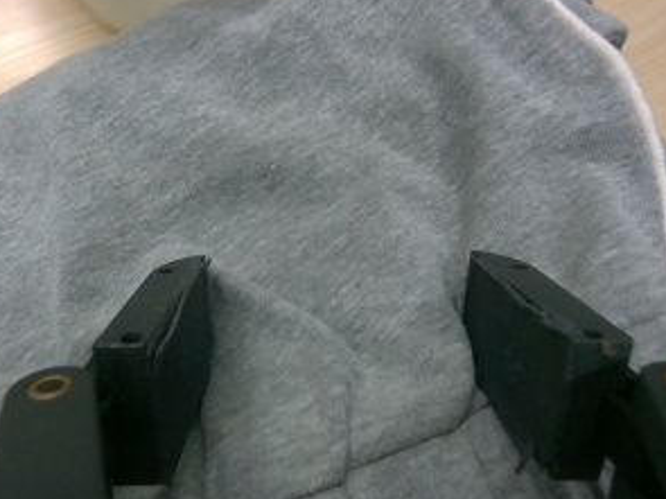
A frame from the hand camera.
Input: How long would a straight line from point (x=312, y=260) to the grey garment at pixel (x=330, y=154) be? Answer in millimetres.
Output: 29 mm.
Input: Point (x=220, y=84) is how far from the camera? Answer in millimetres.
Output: 128 mm.
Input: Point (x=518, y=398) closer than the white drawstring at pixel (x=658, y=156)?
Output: Yes.
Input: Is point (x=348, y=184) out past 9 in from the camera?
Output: No.
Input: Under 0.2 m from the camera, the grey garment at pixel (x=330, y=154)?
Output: Yes.
